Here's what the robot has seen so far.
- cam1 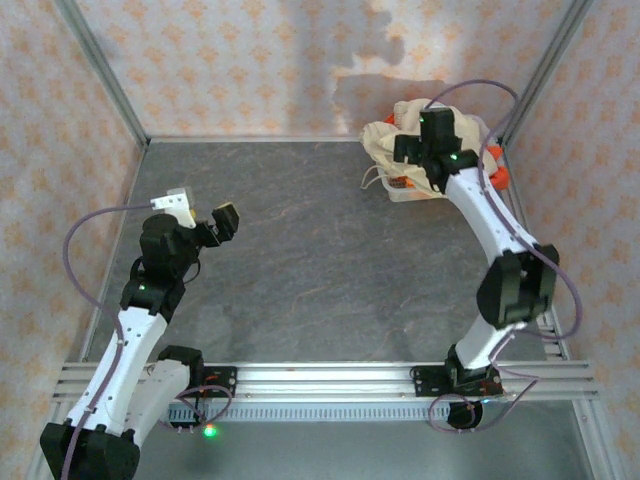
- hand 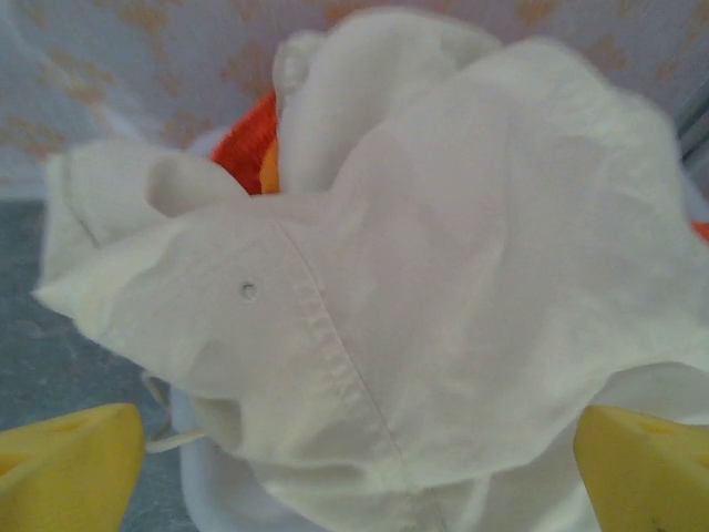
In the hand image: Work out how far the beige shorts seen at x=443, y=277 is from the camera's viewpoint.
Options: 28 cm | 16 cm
16 cm
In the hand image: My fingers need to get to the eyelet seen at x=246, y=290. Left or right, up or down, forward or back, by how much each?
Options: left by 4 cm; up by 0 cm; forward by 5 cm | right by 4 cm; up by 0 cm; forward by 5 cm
left by 4 cm; up by 0 cm; forward by 5 cm
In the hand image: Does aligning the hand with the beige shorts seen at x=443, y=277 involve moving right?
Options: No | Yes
Yes
